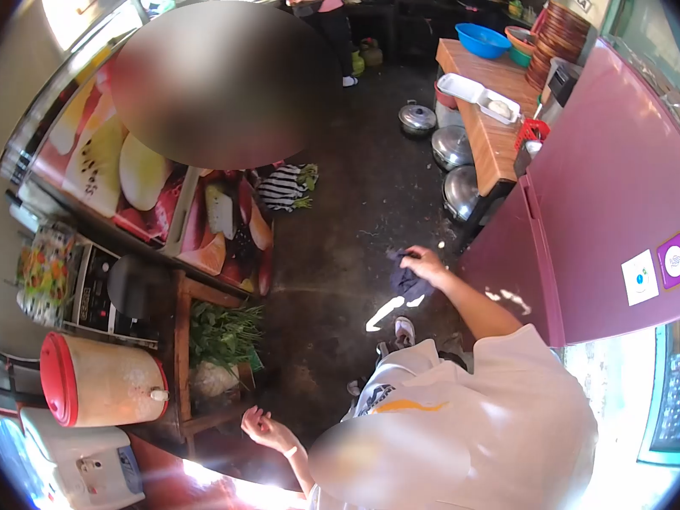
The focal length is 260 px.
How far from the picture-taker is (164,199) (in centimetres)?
64.3

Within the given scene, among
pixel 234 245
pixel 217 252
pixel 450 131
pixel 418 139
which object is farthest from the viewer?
pixel 418 139

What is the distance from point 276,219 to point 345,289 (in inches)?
24.62

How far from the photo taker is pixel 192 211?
796mm

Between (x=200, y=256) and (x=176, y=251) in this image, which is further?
(x=200, y=256)

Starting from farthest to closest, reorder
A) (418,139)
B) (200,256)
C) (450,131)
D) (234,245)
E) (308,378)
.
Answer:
(418,139) > (450,131) > (308,378) > (234,245) > (200,256)

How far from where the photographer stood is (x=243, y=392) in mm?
1150

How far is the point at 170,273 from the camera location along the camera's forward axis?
0.72 meters

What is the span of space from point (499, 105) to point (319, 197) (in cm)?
123.0

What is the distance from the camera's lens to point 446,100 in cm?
146.8

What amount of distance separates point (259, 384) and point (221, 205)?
35.22 inches

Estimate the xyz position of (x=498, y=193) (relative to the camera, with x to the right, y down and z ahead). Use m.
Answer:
(0.605, -0.231, 0.846)

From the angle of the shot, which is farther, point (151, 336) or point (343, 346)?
point (343, 346)

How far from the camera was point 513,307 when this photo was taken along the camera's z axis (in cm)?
141.3

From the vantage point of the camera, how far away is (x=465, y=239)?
1.29m

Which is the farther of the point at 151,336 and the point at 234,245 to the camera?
the point at 234,245

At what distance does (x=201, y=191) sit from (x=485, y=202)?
1125mm

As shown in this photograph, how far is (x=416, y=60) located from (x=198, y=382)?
3107 mm

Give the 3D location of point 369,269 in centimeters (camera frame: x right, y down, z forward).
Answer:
(17.2, 8.7, 152.4)

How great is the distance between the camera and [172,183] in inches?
26.91

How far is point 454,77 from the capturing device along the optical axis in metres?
0.91

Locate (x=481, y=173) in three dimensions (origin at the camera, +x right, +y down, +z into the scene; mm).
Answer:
(552, -316, 877)

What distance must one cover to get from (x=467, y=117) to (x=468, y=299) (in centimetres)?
95.7
